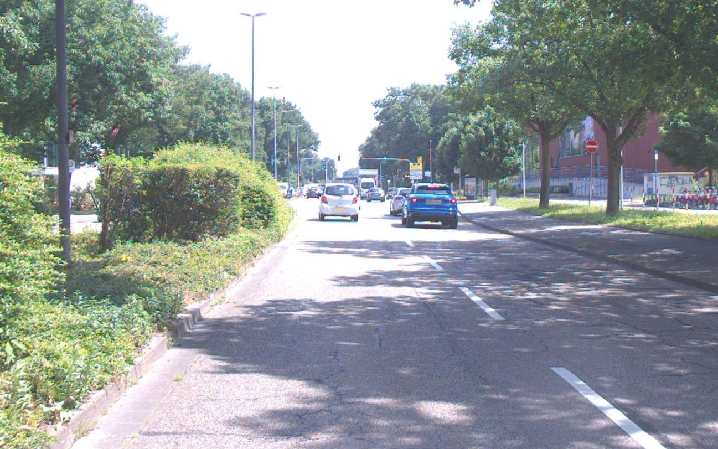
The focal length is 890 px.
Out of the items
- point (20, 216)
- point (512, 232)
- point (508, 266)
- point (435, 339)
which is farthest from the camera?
point (512, 232)

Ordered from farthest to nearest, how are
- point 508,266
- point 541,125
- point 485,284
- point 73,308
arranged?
point 541,125, point 508,266, point 485,284, point 73,308

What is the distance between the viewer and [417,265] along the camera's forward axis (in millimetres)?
16894

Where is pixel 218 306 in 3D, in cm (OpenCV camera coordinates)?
(-170, 95, 1086)

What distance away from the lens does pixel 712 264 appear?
15.2 metres

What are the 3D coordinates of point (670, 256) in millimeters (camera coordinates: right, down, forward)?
(5912, 575, 17012)

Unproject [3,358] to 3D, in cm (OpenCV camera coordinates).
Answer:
(-225, 81, 568)

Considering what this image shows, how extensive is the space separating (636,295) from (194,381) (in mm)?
7550

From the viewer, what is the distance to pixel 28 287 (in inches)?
232

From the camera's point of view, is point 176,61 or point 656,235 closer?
point 656,235

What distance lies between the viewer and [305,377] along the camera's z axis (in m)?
7.15

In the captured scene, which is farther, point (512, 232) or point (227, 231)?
point (512, 232)

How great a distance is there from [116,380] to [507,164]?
72.6m

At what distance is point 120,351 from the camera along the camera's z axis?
21.9 feet

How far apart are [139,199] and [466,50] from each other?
27.0 m

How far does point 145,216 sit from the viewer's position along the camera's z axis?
18.2m

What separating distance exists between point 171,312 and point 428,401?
3.49 m

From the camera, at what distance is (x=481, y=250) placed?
20.5 meters

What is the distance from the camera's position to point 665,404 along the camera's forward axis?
631cm

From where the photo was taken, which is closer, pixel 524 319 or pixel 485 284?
pixel 524 319

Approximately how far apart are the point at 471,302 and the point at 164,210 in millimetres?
9371

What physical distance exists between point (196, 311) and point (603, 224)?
69.4 feet

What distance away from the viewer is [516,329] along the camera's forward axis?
955 centimetres
